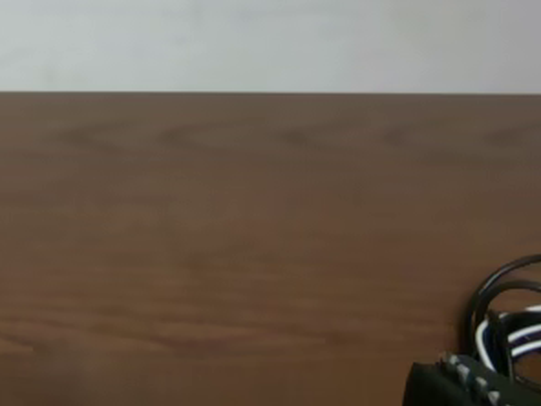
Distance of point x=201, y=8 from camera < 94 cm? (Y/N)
Y

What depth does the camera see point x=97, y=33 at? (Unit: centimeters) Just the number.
55.3

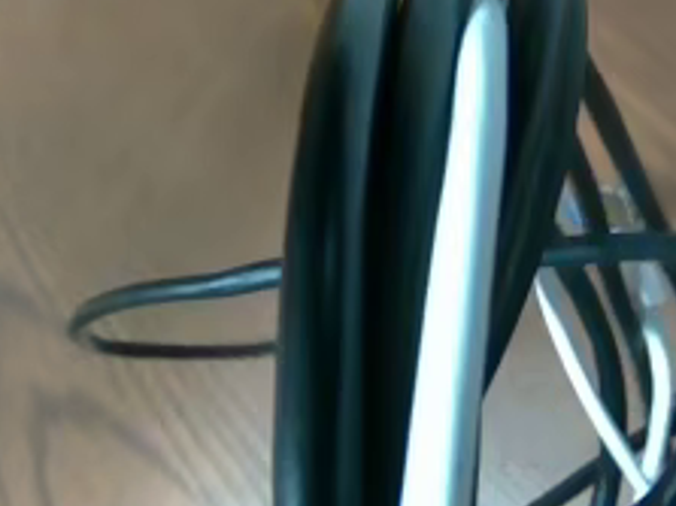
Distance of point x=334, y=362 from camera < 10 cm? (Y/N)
Y

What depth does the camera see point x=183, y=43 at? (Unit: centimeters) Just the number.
47.7

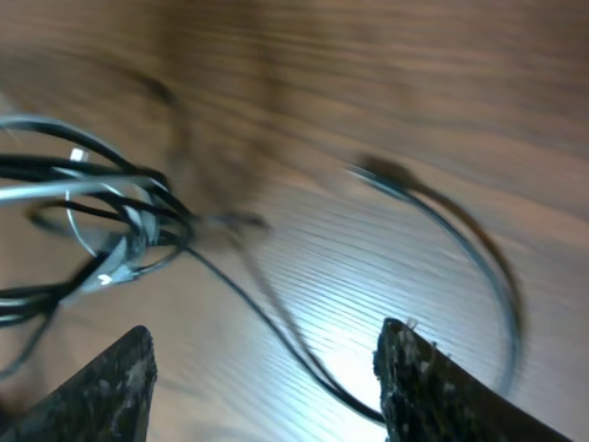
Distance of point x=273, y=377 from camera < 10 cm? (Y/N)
N

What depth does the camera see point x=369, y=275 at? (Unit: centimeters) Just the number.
23.9

